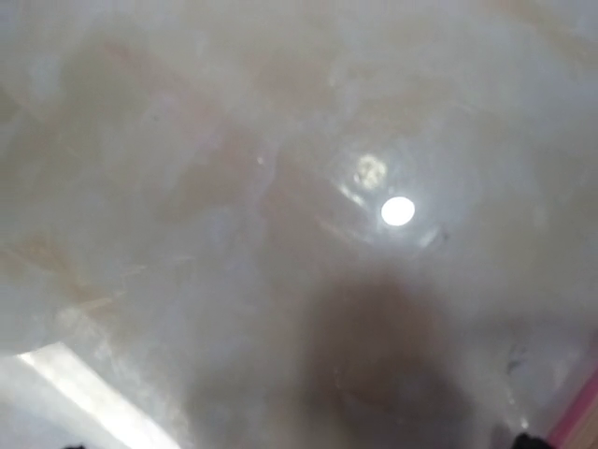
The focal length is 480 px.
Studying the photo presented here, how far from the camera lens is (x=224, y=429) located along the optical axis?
0.121 m

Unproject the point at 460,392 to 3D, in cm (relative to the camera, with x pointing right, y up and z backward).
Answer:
(4.1, -4.2, -11.2)

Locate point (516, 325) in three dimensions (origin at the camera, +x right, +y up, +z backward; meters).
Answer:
(0.055, -0.025, -0.111)

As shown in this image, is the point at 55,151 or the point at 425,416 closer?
the point at 425,416

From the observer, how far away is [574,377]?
107 millimetres

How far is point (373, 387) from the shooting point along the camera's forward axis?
4.55 inches

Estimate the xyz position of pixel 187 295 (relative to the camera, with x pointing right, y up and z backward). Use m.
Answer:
(-0.029, -0.019, -0.125)

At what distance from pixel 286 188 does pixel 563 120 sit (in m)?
0.075

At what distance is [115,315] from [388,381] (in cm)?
7.6

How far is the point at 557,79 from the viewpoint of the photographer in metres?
0.113

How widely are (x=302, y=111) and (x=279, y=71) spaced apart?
13 millimetres

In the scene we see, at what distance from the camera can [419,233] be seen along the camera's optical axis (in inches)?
4.58

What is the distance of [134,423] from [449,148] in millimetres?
114

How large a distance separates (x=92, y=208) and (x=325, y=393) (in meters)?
0.083

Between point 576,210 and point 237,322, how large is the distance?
0.301ft

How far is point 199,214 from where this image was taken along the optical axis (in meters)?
0.126

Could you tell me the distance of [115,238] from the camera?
130 mm

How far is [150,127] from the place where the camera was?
130 mm

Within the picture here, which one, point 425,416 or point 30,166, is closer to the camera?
point 425,416

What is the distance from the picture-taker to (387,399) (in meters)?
0.115
